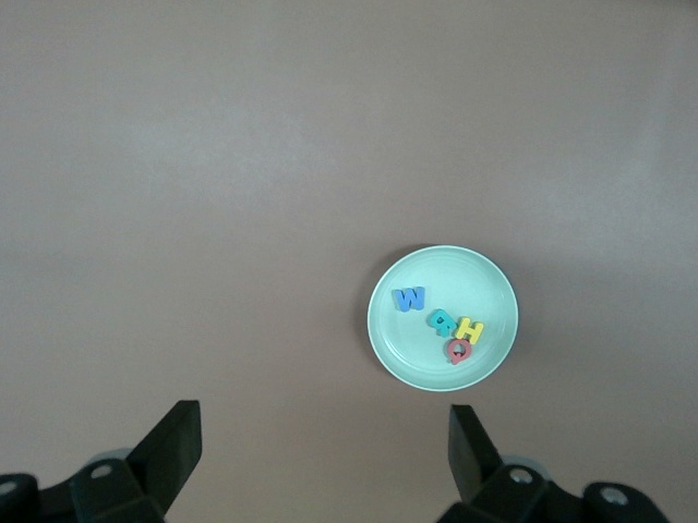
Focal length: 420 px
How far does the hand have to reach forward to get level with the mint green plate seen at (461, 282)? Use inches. Approx. 16.3 inches.
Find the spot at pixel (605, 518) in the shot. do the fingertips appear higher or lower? Higher.
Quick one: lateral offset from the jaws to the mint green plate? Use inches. Right: 6.2 inches.
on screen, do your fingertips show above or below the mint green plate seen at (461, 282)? Below.
